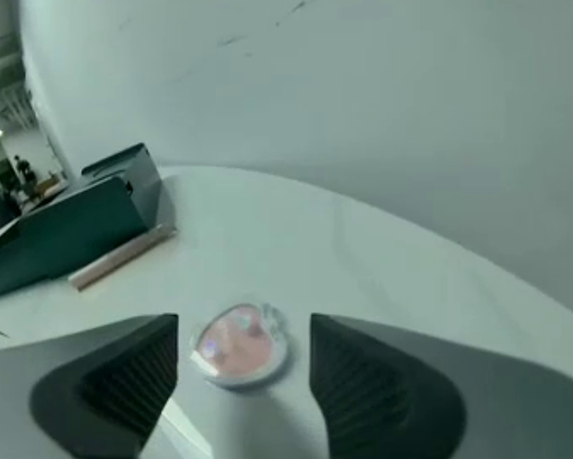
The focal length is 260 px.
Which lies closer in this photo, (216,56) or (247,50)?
(247,50)

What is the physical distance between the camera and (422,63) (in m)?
0.172

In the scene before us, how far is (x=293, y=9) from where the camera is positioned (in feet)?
0.641

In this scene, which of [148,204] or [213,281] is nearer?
[213,281]

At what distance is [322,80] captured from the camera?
0.231 m

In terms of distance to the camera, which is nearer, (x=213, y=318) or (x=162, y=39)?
(x=213, y=318)

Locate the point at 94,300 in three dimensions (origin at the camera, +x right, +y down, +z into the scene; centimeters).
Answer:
(-16.8, 6.9, 19.1)

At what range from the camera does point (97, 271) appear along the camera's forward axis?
0.711ft

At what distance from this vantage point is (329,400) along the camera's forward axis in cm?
8.9

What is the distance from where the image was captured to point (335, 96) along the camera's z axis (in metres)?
0.233

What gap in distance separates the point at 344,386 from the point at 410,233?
0.438 feet

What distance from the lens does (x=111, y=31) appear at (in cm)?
37.5

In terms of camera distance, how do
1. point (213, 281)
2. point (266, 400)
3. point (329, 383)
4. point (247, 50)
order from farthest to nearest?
point (247, 50) > point (213, 281) > point (266, 400) > point (329, 383)

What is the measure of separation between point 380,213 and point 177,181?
0.344 m

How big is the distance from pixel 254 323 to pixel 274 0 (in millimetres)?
286

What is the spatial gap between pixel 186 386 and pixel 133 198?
0.198 meters

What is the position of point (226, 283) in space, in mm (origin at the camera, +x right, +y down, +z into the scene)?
(-43, 40, 184)

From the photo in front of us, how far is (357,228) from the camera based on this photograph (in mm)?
204

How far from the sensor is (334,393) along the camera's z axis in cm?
8.6

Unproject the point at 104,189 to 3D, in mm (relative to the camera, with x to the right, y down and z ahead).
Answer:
(-184, -37, 218)

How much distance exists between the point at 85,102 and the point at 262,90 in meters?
0.962

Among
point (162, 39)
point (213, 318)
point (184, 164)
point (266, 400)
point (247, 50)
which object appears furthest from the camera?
point (184, 164)

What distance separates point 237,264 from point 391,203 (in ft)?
0.553
